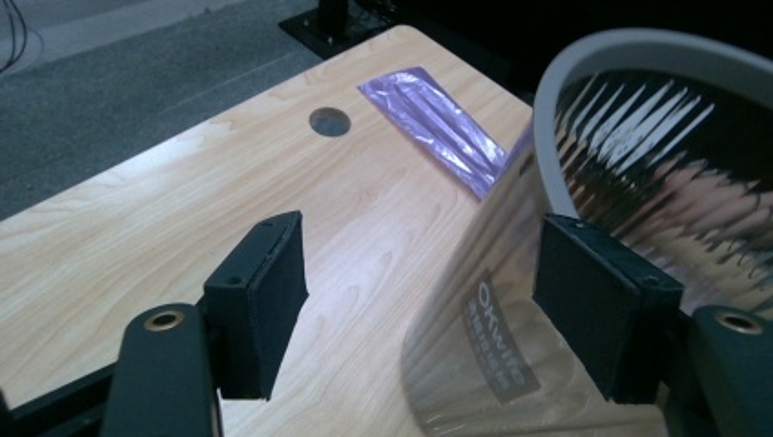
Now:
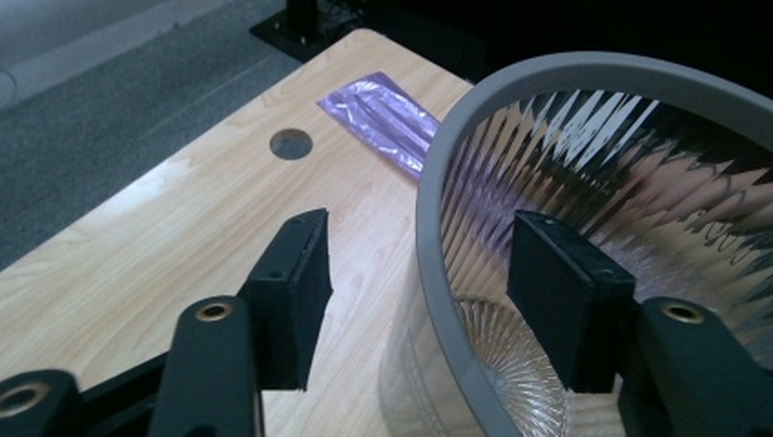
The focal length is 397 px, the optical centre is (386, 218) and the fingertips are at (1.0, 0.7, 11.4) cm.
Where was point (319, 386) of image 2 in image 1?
[341, 356]
